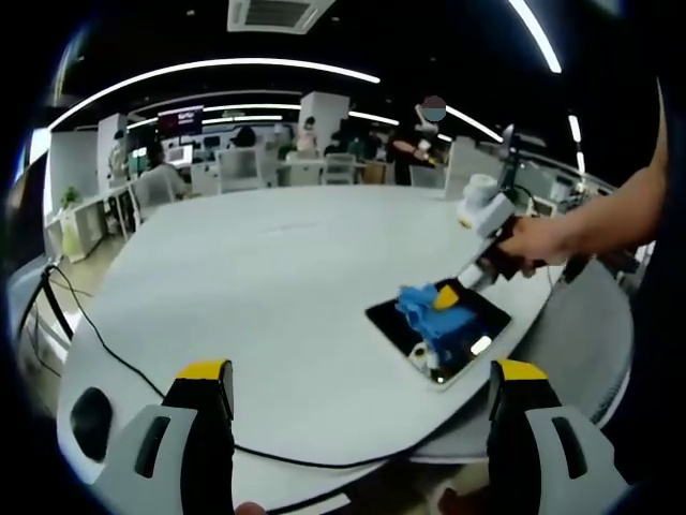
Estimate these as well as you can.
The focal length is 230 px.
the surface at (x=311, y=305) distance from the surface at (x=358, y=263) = 16.3 centimetres
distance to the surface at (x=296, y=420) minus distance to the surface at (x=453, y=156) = -94.0 centimetres
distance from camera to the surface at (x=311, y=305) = 33.7 centimetres
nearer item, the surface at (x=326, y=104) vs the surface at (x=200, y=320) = the surface at (x=200, y=320)
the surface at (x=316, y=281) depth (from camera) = 39.5 centimetres
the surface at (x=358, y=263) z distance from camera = 46.9 centimetres
